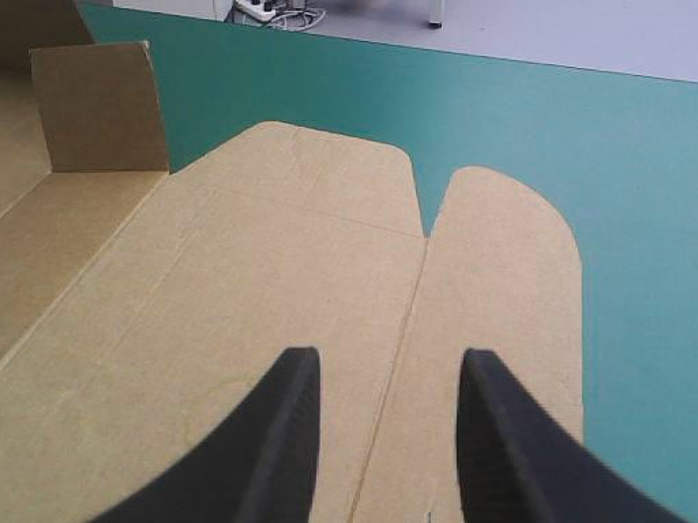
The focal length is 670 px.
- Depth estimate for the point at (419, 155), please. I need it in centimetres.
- 51.0 cm
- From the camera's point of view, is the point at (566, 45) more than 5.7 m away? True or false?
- false
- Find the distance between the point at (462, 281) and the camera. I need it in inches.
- 14.2 in
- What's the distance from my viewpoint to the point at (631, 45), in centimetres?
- 254.9 cm
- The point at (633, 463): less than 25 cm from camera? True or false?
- false
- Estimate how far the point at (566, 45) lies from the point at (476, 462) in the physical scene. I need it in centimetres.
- 273.9 cm
